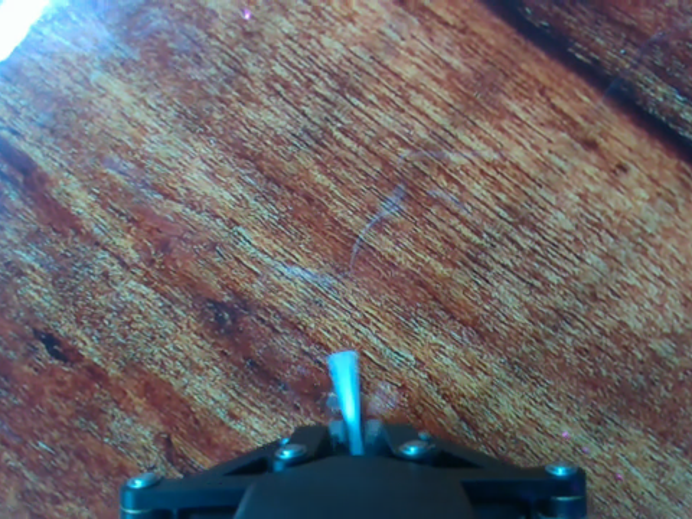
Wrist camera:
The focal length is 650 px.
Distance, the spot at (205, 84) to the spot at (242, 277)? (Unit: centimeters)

7.6

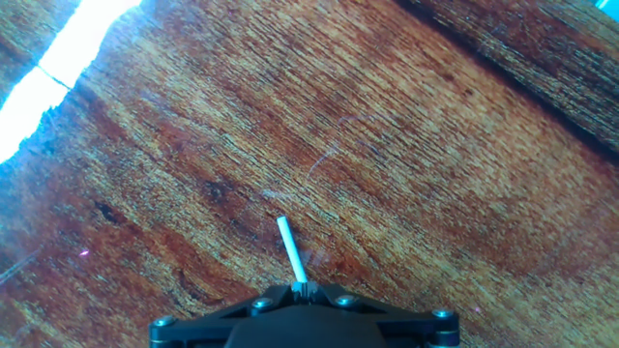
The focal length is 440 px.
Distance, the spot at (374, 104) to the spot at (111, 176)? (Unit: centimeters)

17.1

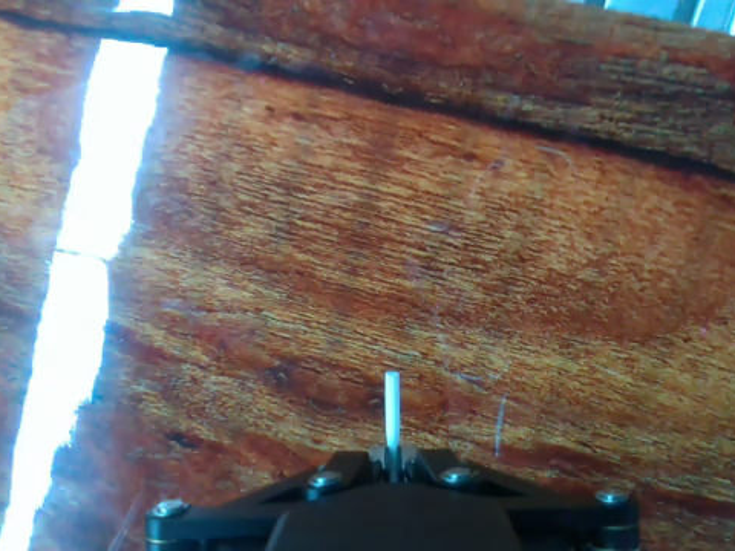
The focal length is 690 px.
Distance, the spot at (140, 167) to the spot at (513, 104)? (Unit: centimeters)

19.8

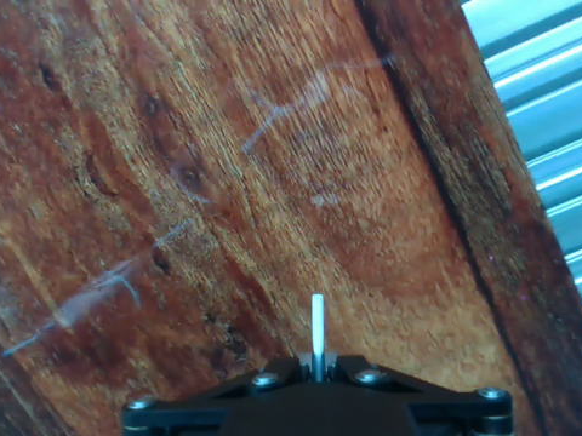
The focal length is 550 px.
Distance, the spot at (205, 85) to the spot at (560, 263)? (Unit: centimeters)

28.8

